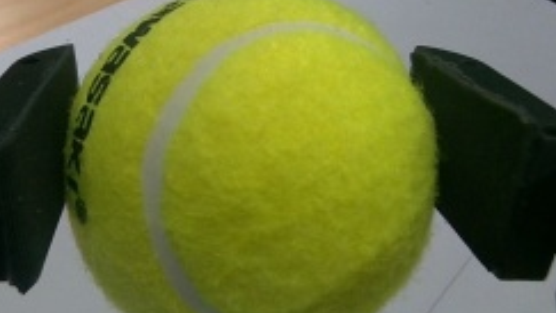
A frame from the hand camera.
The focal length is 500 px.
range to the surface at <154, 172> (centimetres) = 6
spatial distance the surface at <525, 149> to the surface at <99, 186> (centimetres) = 6
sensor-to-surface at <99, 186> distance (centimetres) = 6
